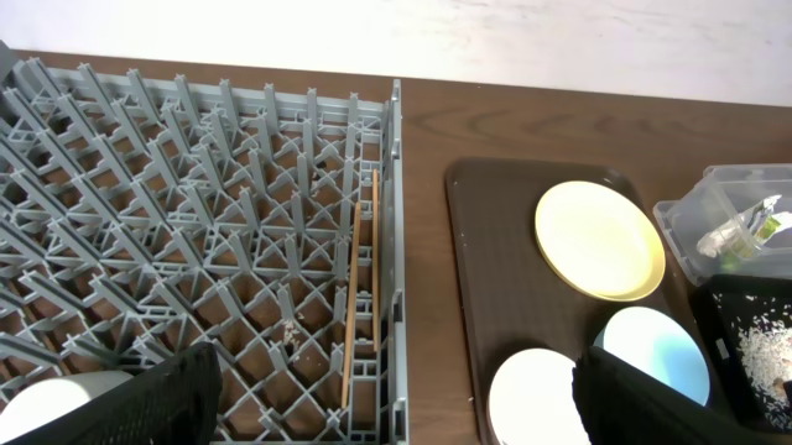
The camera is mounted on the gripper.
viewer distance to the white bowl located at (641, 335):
45.8 centimeters.
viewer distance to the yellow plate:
55.3 centimeters.
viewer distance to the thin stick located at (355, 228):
49.3 centimeters.
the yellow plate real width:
18.2 centimeters.
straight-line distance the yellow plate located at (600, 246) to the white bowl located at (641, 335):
13.6 centimeters.
